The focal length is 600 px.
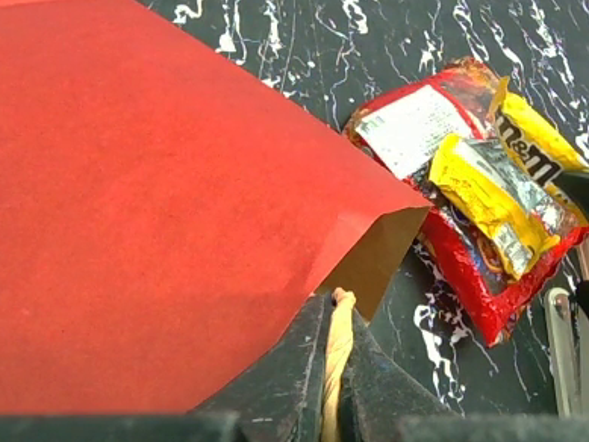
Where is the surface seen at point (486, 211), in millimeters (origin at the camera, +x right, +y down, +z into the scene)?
(151, -8, 456)

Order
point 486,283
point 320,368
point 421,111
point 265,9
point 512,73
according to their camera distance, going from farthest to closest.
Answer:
point 512,73 → point 265,9 → point 421,111 → point 486,283 → point 320,368

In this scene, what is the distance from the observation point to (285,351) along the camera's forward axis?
0.351ft

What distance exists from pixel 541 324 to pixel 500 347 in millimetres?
61

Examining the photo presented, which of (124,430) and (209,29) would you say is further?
(209,29)

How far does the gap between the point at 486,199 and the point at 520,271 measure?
0.064 meters

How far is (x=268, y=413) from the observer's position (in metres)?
0.080

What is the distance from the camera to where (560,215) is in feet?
1.671

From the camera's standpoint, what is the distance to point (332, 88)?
54.0 centimetres

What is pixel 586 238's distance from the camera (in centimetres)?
58.0

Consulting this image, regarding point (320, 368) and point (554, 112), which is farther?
point (554, 112)

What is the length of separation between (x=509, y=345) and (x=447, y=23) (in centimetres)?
36.7

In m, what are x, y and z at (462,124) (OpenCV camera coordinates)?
(0.146, -0.083, 0.507)

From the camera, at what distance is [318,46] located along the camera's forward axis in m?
0.556

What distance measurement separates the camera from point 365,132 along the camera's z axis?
0.475 m

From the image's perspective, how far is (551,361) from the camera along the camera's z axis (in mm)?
514

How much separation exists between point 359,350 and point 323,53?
48.3 cm

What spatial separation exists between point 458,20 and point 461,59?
0.108m

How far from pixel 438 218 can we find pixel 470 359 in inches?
4.80

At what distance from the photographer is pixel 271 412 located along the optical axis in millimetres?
80

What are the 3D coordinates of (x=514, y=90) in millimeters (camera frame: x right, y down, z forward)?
(251, -150, 664)

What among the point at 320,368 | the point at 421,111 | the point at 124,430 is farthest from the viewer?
the point at 421,111

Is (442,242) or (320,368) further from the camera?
(442,242)
